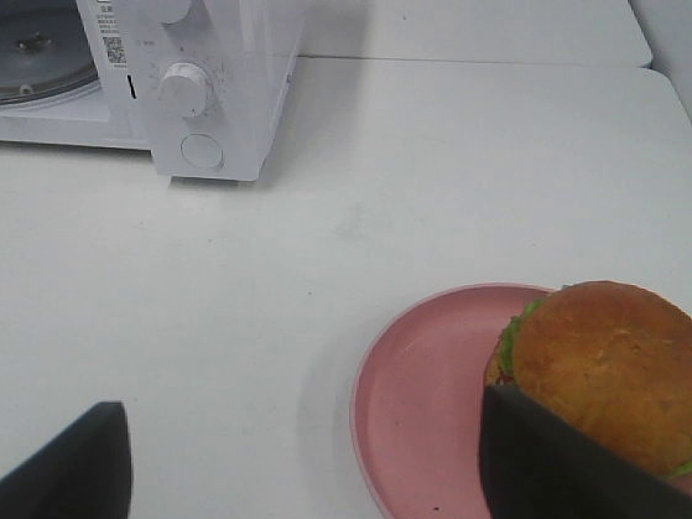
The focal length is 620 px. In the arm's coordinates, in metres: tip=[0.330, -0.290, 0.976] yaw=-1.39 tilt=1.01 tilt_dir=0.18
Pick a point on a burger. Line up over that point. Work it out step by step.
Burger: at (599, 372)
Where the gripper would land: below the picture
Gap right in the picture ~ 0.148 m
Gap up in the picture ~ 0.092 m
Picture right, in the arm's axes = (cos(yaw), sin(yaw)) = (cos(-1.39), sin(-1.39)) = (0.180, -0.984)
Picture up, in the arm's axes = (-sin(yaw), cos(yaw)) = (0.984, 0.180)
Move = gap right * picture right + gap up * picture up = 0.148 * (0.180, -0.984) + 0.092 * (0.984, 0.180) = (0.117, -0.129) m
New position = tip + move = (0.330, -0.290) + (0.117, -0.129) = (0.447, -0.419) m
Distance to move = sqrt(0.117**2 + (-0.129)**2) = 0.174 m
Lined up before the move (within 0.02 m)? 0.174 >= 0.02, so no
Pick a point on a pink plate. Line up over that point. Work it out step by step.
Pink plate: at (419, 432)
Where the gripper would land: below the picture
Gap right in the picture ~ 0.082 m
Gap up in the picture ~ 0.105 m
Picture right, in the arm's axes = (cos(yaw), sin(yaw)) = (cos(-1.39), sin(-1.39)) = (0.180, -0.984)
Picture up, in the arm's axes = (-sin(yaw), cos(yaw)) = (0.984, 0.180)
Move = gap right * picture right + gap up * picture up = 0.082 * (0.180, -0.984) + 0.105 * (0.984, 0.180) = (0.118, -0.062) m
New position = tip + move = (0.330, -0.290) + (0.118, -0.062) = (0.448, -0.352) m
Distance to move = sqrt(0.118**2 + (-0.062)**2) = 0.133 m
Lined up before the move (within 0.02 m)? 0.133 >= 0.02, so no
